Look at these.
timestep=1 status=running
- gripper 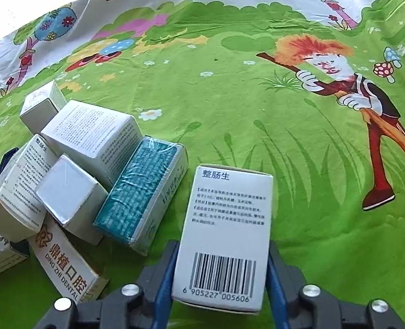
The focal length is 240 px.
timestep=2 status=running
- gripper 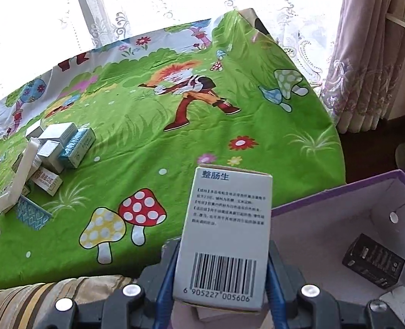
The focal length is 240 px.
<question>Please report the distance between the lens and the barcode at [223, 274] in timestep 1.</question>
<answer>0.089 m.</answer>
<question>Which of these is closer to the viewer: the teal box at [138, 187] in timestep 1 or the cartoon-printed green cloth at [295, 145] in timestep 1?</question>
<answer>The teal box.</answer>
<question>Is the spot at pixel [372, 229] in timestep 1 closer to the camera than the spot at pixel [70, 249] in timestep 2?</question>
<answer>Yes.</answer>
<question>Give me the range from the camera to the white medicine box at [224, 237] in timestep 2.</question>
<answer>0.098 m.</answer>
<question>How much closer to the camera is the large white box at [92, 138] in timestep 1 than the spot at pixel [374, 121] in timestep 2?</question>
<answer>0.775 m.</answer>
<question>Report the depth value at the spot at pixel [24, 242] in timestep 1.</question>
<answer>0.141 m.</answer>
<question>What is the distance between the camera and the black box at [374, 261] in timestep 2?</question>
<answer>0.219 m.</answer>
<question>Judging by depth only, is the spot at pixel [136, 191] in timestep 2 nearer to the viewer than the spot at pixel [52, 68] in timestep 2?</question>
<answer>Yes.</answer>
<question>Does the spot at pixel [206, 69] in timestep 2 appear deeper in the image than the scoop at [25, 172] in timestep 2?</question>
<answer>Yes.</answer>
